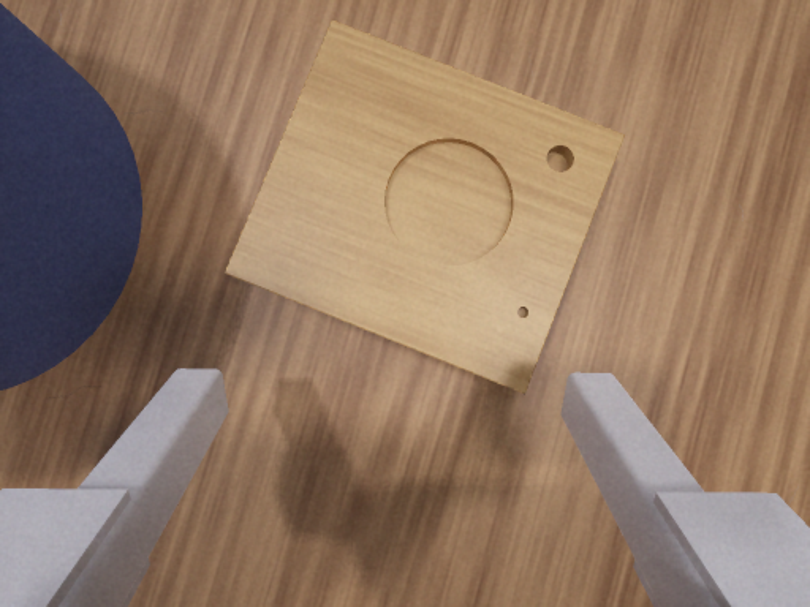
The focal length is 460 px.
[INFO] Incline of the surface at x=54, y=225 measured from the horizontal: 87 deg
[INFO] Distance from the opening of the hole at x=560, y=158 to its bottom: 7 mm
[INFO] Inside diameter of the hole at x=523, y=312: 4 mm
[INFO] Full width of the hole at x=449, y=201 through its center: 48 mm
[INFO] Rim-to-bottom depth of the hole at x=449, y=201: 4 mm
